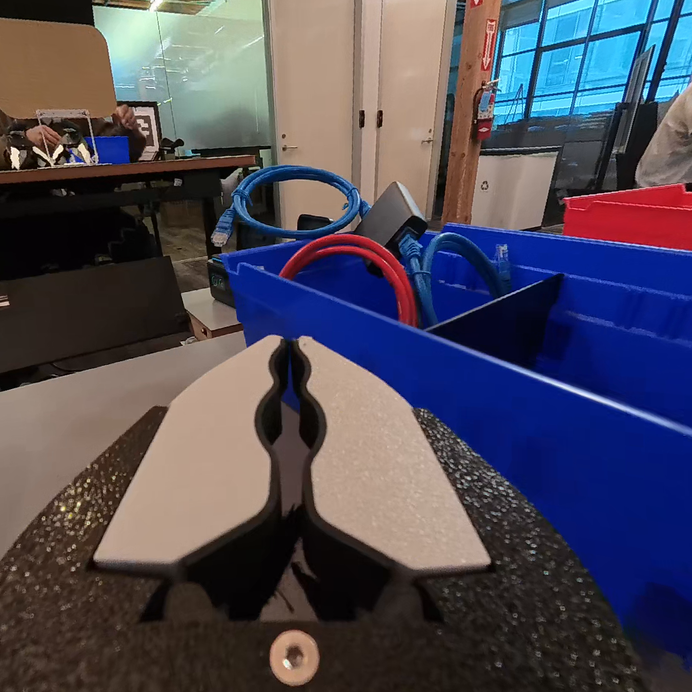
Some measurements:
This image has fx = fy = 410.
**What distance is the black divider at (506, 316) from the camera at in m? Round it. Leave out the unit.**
0.29

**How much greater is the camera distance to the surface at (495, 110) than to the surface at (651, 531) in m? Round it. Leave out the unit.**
5.07

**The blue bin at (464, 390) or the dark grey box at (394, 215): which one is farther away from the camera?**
dark grey box

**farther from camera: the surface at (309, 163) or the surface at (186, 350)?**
surface at (309, 163)

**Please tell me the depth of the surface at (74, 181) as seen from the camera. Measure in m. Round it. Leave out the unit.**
1.35

